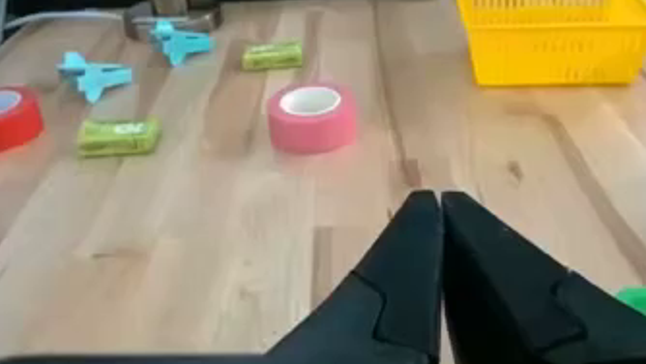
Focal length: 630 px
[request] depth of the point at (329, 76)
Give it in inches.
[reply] Relative to the camera, the point at (329, 76) sits at a depth of 20.9 inches.
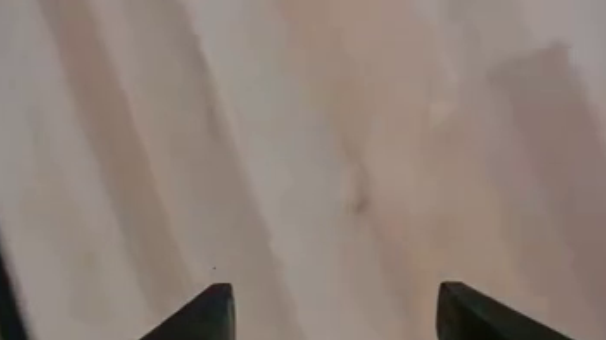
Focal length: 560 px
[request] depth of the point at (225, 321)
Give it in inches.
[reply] Relative to the camera, the point at (225, 321) sits at a depth of 3.5 inches.
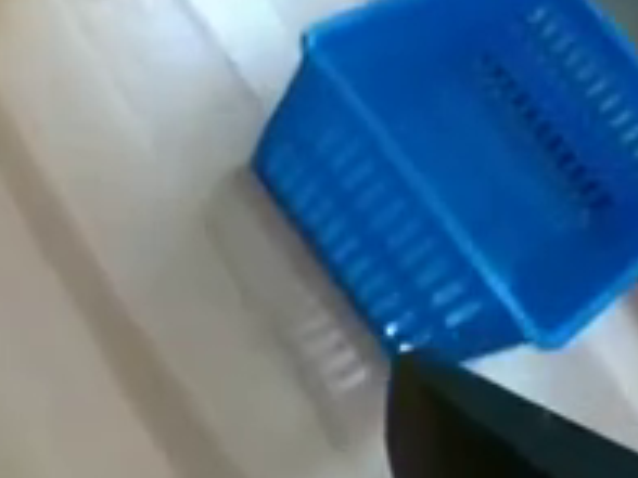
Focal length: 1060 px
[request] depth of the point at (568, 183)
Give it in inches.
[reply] Relative to the camera, the point at (568, 183) sits at a depth of 17.2 inches.
